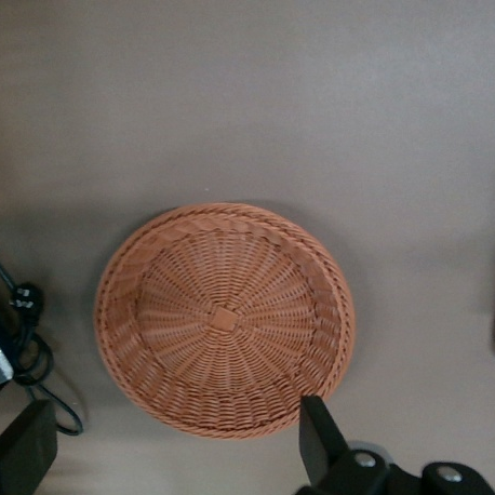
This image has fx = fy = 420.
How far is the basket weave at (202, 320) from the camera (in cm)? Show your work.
Actual size ≈ 28.8 cm
Edges: (95, 320), (353, 320)
Size in pixels = 353 − 95 = 258 px
Depth = focal length × actual size / size in pixels = 420 × 28.8 / 258 = 46.9 cm
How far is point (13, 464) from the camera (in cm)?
11.5
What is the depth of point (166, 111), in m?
0.454
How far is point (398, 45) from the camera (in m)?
0.420
